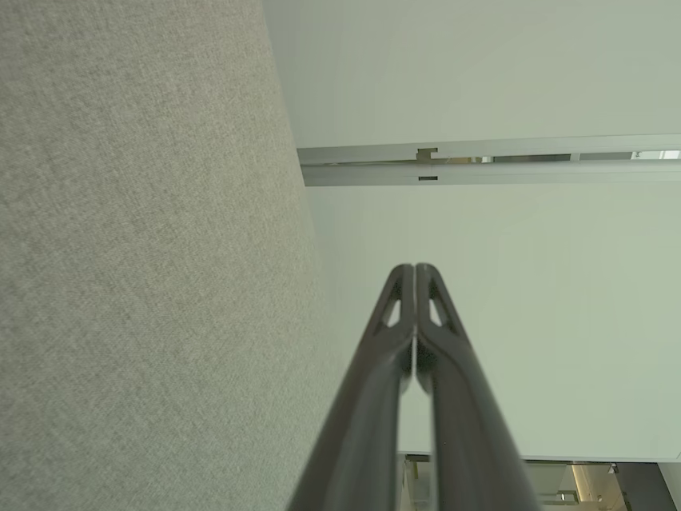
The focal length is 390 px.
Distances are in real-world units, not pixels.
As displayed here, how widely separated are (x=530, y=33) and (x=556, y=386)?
2.710 feet

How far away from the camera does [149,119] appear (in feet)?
0.667

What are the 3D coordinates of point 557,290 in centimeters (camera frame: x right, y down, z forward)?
(46.0, 7.5, 76.8)

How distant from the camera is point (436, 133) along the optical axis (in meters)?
0.647

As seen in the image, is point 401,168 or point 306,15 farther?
point 401,168

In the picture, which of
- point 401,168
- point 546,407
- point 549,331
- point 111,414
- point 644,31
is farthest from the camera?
point 546,407

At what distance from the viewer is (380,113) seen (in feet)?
2.140

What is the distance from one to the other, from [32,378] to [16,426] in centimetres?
1.6

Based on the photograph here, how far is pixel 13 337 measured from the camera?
14.7cm

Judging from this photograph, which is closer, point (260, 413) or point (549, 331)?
point (260, 413)

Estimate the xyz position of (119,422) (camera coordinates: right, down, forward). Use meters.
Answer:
(-0.097, 0.075, 0.187)

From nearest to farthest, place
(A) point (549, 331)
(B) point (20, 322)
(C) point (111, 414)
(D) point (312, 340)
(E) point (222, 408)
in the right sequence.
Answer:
1. (B) point (20, 322)
2. (C) point (111, 414)
3. (E) point (222, 408)
4. (D) point (312, 340)
5. (A) point (549, 331)

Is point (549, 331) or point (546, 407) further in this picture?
point (546, 407)

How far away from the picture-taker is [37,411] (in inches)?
6.09

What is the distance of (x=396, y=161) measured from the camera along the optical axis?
27.62 inches

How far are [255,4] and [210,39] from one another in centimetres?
9.9

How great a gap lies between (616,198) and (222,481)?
724 millimetres

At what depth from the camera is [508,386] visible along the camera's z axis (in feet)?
3.166

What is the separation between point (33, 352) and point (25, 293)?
21mm

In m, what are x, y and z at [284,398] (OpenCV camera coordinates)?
(-0.046, 0.122, 0.342)

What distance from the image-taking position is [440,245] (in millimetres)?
776

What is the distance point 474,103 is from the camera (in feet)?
1.981

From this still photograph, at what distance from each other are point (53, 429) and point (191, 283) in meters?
0.091
